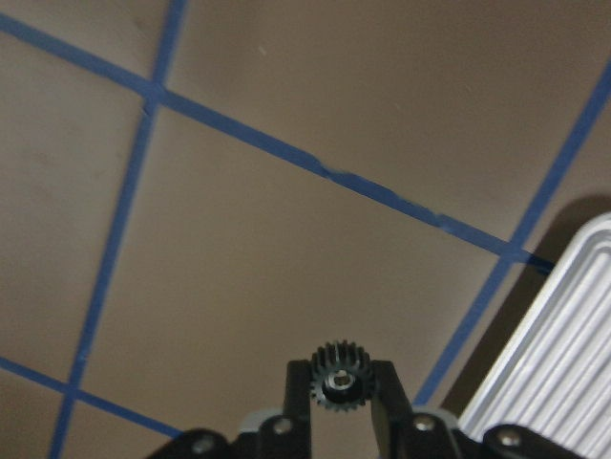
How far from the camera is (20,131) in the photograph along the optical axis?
0.929 ft

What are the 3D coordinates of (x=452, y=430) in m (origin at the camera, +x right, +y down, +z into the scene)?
(0.036, 0.049, 0.108)

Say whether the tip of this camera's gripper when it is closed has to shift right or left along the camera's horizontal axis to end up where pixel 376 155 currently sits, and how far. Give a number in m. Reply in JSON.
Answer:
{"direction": "right", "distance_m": 0.030}

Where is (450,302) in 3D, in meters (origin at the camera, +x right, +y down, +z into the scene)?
(0.095, 0.048, 0.295)

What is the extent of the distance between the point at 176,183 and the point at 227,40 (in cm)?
9.2

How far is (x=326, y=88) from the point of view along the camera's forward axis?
25.9cm

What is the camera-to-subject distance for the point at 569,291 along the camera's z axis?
0.283 meters

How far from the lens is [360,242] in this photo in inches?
11.29

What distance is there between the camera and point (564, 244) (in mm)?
276

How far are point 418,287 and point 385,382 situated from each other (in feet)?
0.542

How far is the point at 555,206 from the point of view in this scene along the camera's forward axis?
26.9 centimetres

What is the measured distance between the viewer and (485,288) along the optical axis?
0.949ft

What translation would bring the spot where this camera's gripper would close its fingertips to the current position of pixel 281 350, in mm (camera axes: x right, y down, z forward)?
(-31, 29, 157)

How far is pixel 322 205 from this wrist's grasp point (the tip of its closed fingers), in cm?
14.1

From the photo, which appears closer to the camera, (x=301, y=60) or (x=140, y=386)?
(x=301, y=60)

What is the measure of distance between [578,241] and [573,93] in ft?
0.281

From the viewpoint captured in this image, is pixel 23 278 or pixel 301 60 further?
pixel 23 278

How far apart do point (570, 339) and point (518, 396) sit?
5.3 centimetres

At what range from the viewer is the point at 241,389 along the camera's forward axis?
1.087 feet

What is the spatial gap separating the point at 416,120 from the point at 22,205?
26.4 centimetres

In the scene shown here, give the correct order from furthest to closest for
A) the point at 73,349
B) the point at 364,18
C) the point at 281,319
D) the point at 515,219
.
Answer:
the point at 73,349 → the point at 281,319 → the point at 515,219 → the point at 364,18

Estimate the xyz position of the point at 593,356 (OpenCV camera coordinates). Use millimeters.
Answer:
(191, 85, 296)

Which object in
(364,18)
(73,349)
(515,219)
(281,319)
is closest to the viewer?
(364,18)

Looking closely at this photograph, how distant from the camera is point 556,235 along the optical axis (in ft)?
0.900

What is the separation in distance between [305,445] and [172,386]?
261 mm

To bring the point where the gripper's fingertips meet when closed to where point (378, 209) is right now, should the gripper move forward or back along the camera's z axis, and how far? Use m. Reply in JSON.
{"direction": "forward", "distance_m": 0.119}

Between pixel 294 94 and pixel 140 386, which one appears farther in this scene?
pixel 140 386
